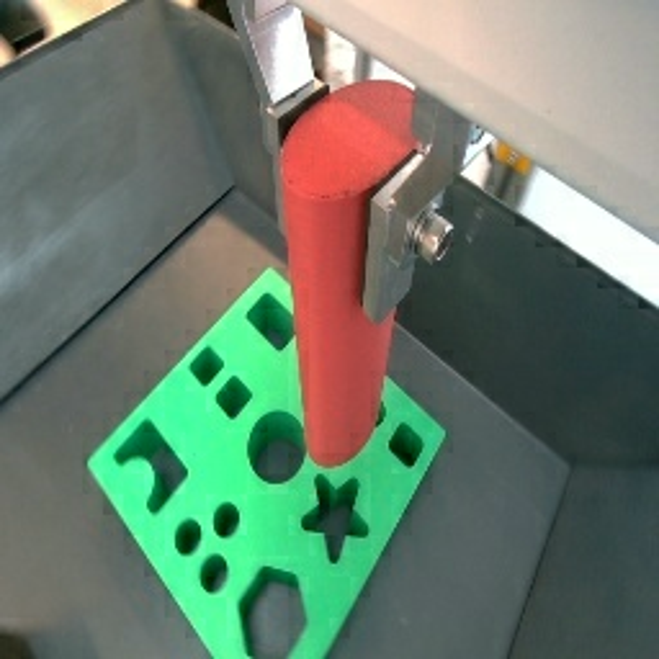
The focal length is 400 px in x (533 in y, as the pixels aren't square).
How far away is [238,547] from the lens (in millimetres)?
322

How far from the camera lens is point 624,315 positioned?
1.084 feet

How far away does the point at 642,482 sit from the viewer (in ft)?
1.167

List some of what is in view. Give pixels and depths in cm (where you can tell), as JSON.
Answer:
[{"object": "star cut-out", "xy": [333, 513], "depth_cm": 37.9}, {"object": "board", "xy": [155, 462]}]

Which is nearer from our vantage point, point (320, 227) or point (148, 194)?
point (320, 227)

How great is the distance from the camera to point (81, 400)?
0.427 metres

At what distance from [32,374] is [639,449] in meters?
0.614

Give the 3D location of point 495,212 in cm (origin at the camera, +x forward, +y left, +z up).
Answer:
(37.0, -16.1, 8.1)

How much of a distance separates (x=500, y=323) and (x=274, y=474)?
25.4 centimetres

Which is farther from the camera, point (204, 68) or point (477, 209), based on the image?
point (204, 68)

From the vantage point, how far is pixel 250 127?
510 millimetres

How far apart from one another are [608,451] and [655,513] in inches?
2.13

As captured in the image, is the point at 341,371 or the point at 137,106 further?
the point at 137,106

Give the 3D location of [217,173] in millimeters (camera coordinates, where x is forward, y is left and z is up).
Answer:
(557, 145, 162)

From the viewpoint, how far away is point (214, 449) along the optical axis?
1.171ft

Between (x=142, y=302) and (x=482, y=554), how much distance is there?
424mm

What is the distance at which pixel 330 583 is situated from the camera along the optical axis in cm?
31.3

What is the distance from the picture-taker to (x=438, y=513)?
387 millimetres
